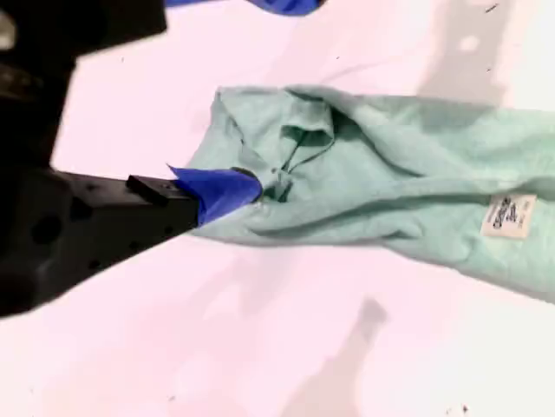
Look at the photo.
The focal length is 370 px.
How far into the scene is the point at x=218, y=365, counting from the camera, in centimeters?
24.9 cm.
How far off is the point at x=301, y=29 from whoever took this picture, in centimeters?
It's 30.0 cm away.
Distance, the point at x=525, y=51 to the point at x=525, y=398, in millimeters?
183 mm
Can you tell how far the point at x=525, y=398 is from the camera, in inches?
It's roughly 6.4 in from the lens.
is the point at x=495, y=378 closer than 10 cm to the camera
No.
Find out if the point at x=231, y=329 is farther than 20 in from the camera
No.
